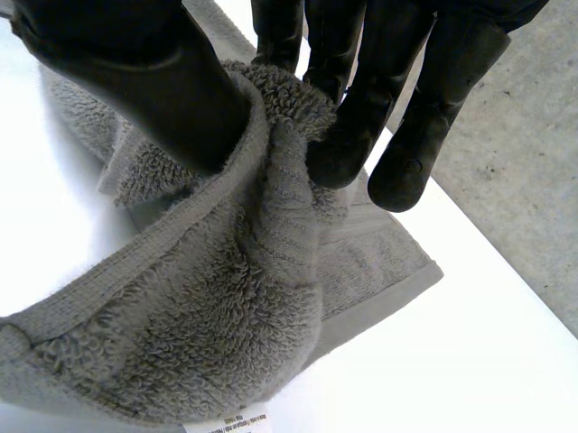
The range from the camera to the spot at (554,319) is 52.6 cm.
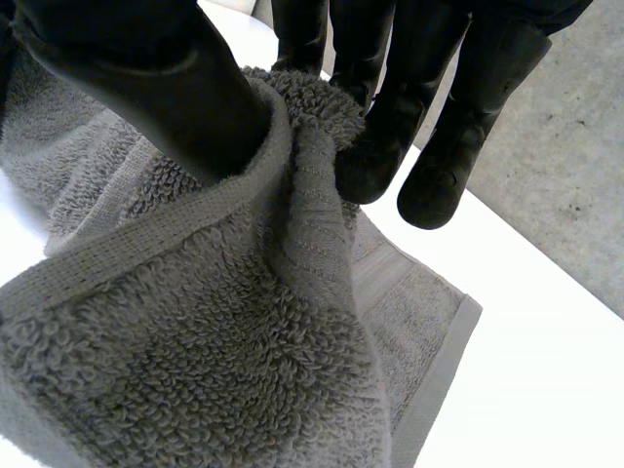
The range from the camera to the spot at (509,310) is 42.1 cm.
